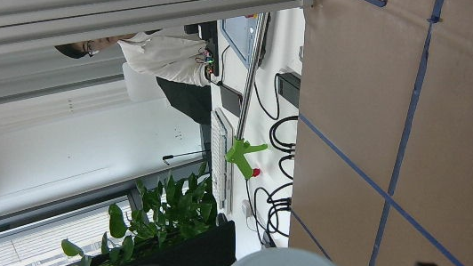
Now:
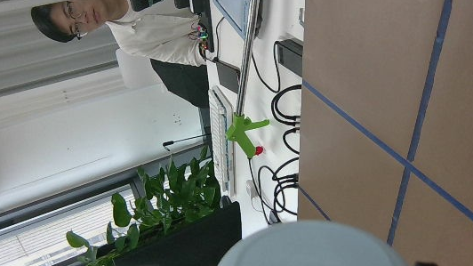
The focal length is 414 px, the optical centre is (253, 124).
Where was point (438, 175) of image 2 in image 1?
[413, 210]
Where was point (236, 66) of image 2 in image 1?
[239, 91]
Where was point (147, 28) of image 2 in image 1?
[156, 48]
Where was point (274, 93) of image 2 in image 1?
[273, 121]
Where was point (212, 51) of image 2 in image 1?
[216, 75]
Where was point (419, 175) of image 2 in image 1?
[397, 208]
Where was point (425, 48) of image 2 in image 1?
[404, 98]
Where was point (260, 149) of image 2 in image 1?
[258, 171]
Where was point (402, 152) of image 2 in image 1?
[383, 186]
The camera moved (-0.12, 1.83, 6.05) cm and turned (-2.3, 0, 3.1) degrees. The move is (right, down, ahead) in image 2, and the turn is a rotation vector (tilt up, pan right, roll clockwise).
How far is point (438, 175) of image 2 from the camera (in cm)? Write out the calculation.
Match in image 1: (413, 210)
Lens distortion: small
Corrected for the turn = (413, 210) rotated by (2.3, 0, -3.1) degrees = (416, 184)
Disparity in x = 416 - 438 = -22 px
Pixels from centre = 416 - 253 = 163 px
Depth = (focal length × move right - pixels from centre × move ahead) / disparity = (414 × (-0.12) - 163 × 6.05) / (-22) = (-49.68 - 986.15) / (-22) = -1035.83 / (-22) = 47.1 cm
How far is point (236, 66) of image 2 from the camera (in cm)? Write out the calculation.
Match in image 1: (239, 91)
Lens distortion: small
Corrected for the turn = (239, 91) rotated by (2.3, 0, -3.1) degrees = (237, 75)
Disparity in y = 75 - 66 = 9 px, too small to triangulate
Depth ≈ 112.5 cm
